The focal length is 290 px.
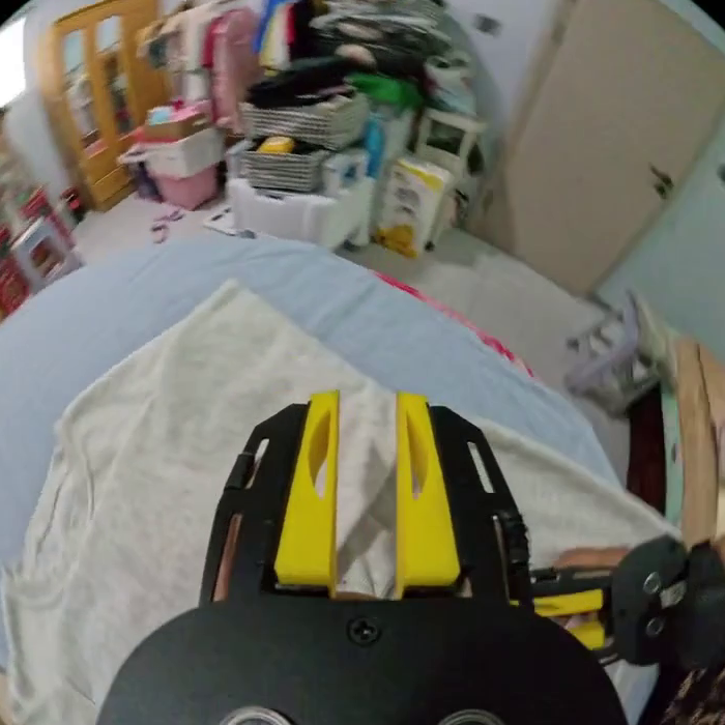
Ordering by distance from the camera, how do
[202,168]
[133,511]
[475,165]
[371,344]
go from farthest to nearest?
[202,168] > [475,165] > [371,344] > [133,511]

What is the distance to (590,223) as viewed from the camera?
1355 mm

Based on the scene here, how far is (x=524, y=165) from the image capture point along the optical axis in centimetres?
131.6

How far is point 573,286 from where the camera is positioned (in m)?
1.75

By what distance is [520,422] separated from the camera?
10.81 inches

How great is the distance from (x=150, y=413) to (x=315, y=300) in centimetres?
19.9

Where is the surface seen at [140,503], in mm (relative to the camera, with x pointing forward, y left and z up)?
(181, 187, -111)

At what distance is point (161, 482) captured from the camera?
0.632ft

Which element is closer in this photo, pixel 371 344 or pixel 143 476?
pixel 143 476

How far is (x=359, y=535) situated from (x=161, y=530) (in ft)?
0.53

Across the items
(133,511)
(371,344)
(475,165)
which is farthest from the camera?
(475,165)

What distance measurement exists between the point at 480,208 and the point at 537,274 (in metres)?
0.61

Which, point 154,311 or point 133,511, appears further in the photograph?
point 154,311

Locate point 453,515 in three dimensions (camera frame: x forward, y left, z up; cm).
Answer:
(6.8, -2.4, -4.0)

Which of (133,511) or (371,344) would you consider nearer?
(133,511)

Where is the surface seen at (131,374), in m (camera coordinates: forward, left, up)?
(0.239, 0.233, -0.004)

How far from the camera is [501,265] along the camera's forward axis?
1.77 m

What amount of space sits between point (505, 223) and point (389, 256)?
2.768ft

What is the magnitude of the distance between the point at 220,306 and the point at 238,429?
0.13 m

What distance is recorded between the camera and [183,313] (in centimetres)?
29.4

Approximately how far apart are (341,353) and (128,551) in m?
0.26

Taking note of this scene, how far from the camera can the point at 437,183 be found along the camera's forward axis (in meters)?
1.21

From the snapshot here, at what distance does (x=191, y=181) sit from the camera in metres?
1.57
